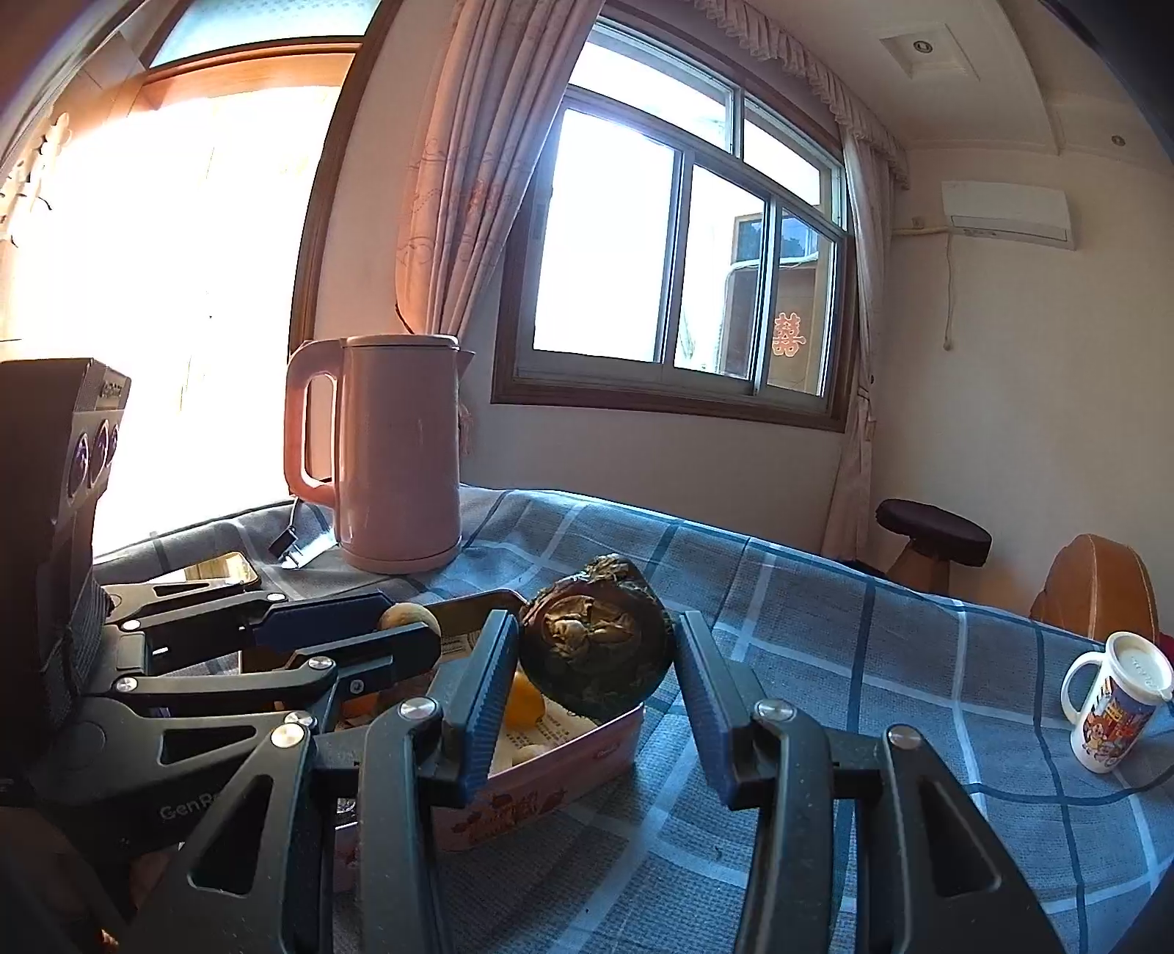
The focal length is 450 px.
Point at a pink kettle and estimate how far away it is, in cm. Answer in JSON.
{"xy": [393, 488], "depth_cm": 40.1}
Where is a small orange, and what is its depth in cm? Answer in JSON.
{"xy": [523, 707], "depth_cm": 24.0}
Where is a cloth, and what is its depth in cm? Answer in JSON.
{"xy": [642, 866], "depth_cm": 15.9}
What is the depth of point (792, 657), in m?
0.325
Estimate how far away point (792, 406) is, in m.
1.878
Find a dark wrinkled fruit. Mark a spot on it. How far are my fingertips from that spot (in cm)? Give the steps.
Where the fingertips would meet: pixel (595, 630), depth ≈ 12.9 cm
Dark wrinkled fruit: pixel (596, 634), depth ≈ 10.9 cm
Ahead = object depth - fingertip depth = 10.9 - 12.9 = -2.0 cm
Right of the fingertips ≈ 0.0 cm
Down from the fingertips ≈ -0.5 cm
Distance = √(ahead² + right² + down²) = √((-2.0)² + 0.0² + (-0.5)²) = 2.1 cm
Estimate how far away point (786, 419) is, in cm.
182.3
